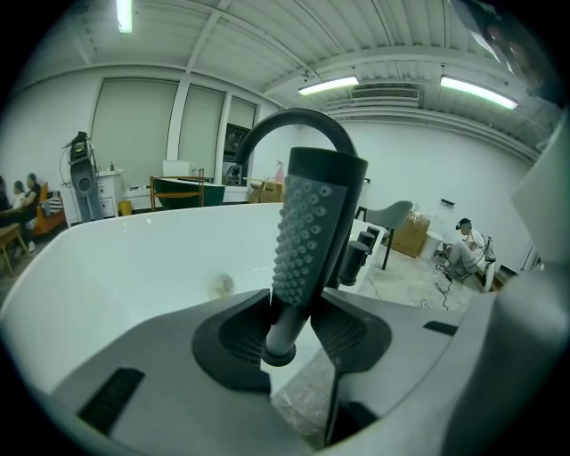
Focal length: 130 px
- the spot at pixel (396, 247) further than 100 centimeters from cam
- Yes.
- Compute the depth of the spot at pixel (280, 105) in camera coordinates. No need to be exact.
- Roughly 257 centimeters from the viewpoint.
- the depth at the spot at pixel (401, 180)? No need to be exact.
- I'd estimate 213 centimeters.
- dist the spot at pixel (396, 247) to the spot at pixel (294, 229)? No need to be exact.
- Around 246 centimeters.
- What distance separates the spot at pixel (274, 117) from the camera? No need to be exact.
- 18 centimeters, roughly.
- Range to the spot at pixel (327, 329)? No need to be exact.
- Roughly 9 centimeters.
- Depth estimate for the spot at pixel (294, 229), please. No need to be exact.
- Somewhere near 9 centimeters.
